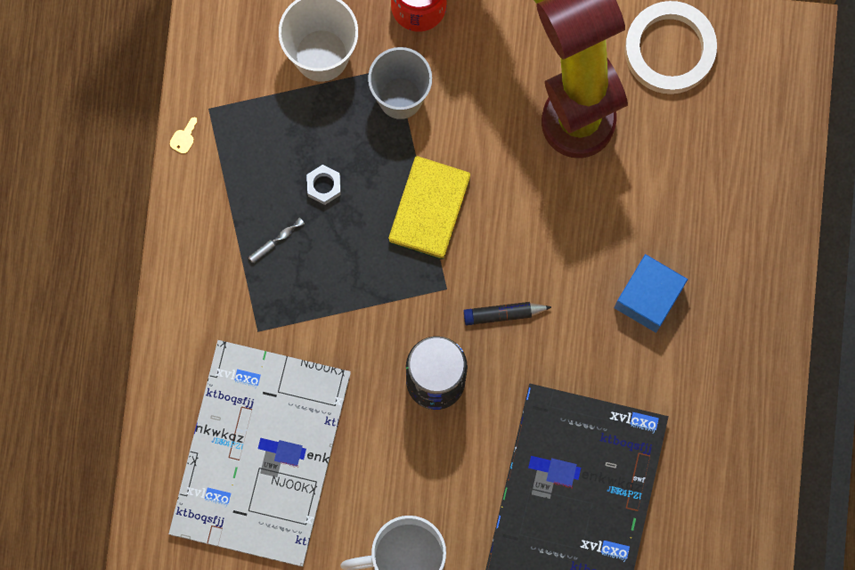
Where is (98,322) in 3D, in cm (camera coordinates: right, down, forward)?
(-46.7, 5.4, 398.1)

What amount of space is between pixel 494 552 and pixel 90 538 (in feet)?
2.937

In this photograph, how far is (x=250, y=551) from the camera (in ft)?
10.614

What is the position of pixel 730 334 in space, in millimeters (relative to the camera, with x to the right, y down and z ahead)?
(356, 58, 3292)

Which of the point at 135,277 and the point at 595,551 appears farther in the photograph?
the point at 135,277

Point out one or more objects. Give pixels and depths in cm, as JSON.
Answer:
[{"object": "block", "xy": [650, 293], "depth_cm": 324.1}, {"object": "cup", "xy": [400, 81], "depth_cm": 333.2}]

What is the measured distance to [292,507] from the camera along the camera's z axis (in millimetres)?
3243

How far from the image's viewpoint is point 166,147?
3323 millimetres

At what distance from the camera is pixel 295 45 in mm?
3322

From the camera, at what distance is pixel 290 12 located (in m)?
3.243

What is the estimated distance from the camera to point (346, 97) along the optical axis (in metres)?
3.333

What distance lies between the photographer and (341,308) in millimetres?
3294

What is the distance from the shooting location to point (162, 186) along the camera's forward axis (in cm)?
331.6

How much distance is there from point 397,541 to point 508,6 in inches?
25.67

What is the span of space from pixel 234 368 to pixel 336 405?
0.126 metres

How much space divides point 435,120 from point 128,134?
821 millimetres

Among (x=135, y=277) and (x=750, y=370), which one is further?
(x=135, y=277)
